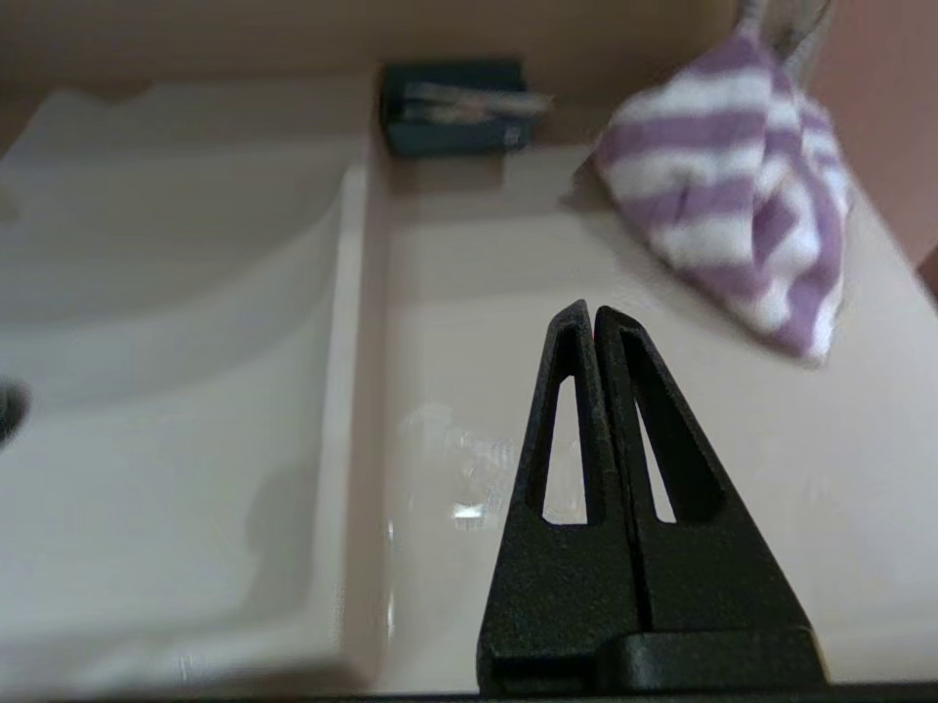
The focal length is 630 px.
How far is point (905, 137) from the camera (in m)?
0.56
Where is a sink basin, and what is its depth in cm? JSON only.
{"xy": [230, 281], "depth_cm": 44.0}
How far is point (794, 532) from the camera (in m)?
0.33
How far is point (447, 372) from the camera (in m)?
0.39
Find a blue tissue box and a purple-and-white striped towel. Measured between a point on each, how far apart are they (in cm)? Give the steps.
Blue tissue box: pixel (490, 74), depth: about 46.4 cm
Purple-and-white striped towel: pixel (716, 157), depth: about 38.2 cm
Offset across the image: about 16.9 cm
Depth offset = 46.4 - 38.2 = 8.2 cm
Straight-line distance = sqrt(offset across the image^2 + depth offset^2) = sqrt(16.9^2 + 8.2^2) = 18.8 cm
